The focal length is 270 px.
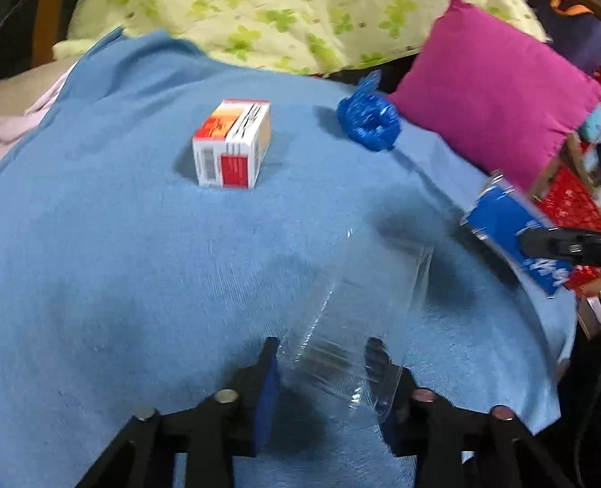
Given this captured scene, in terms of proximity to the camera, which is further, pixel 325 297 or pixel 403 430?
pixel 325 297

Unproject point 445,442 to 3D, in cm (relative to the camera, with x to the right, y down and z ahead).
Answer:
(3.7, 5.1, 4.9)

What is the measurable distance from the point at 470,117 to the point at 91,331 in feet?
1.951

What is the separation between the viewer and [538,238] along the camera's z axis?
0.115 m

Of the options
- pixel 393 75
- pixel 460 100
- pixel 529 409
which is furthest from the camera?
pixel 393 75

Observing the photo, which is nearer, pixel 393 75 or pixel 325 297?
pixel 325 297

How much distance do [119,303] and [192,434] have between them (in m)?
0.092

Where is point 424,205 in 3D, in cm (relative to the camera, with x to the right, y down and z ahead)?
(12.1, -4.1, 24.8)

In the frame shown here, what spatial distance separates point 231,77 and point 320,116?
232mm

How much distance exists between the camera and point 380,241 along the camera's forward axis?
0.622 ft

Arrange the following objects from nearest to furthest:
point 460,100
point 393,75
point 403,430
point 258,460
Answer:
point 403,430
point 258,460
point 460,100
point 393,75

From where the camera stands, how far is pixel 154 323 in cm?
11.8

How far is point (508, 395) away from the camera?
0.426ft

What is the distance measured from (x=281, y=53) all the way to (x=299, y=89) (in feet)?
1.151

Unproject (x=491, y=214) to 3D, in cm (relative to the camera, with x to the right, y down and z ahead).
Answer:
(11.2, -2.1, 13.3)

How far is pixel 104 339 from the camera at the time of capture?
0.343 ft

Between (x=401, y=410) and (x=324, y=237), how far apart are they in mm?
129

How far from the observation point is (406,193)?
0.253m

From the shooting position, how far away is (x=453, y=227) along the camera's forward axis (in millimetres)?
237

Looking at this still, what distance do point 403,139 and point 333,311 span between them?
32.6 centimetres

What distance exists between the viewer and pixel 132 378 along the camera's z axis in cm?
9.8

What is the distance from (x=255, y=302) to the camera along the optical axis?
5.51 inches

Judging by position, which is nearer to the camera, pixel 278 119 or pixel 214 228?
pixel 214 228
